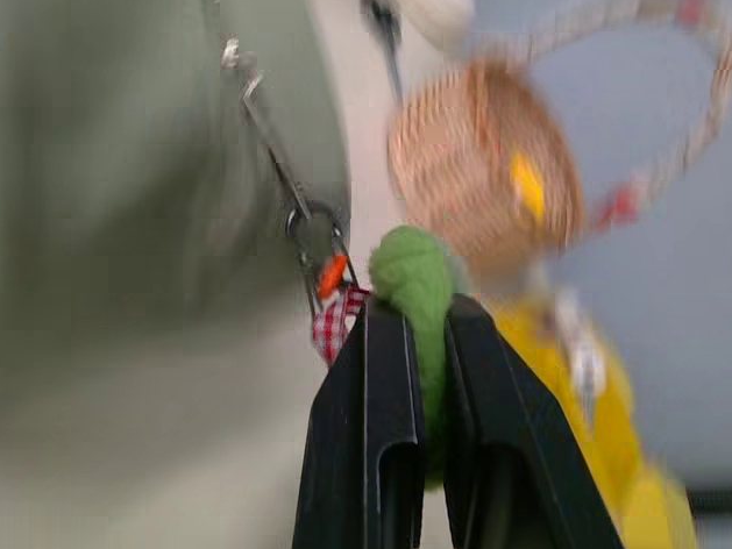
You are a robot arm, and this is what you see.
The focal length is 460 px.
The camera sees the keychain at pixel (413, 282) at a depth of 0.081 metres.
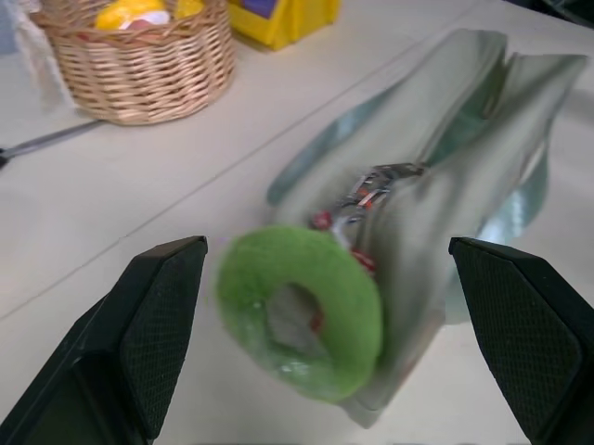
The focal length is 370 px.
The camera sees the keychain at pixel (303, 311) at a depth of 0.136 metres.
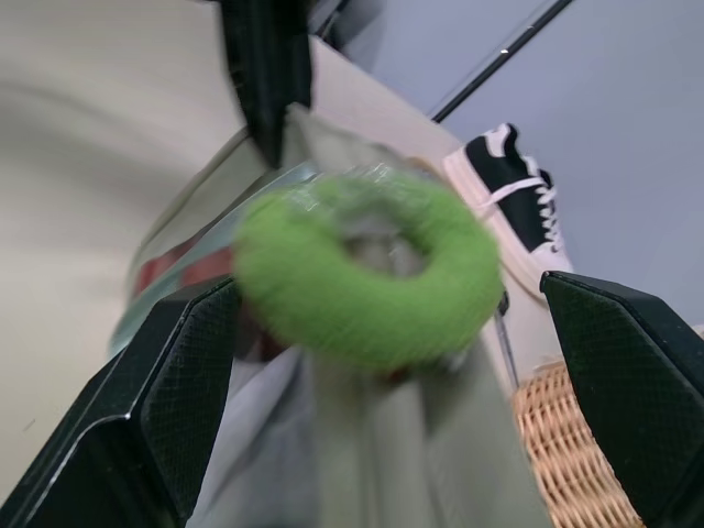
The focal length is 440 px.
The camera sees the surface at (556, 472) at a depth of 0.337 metres.
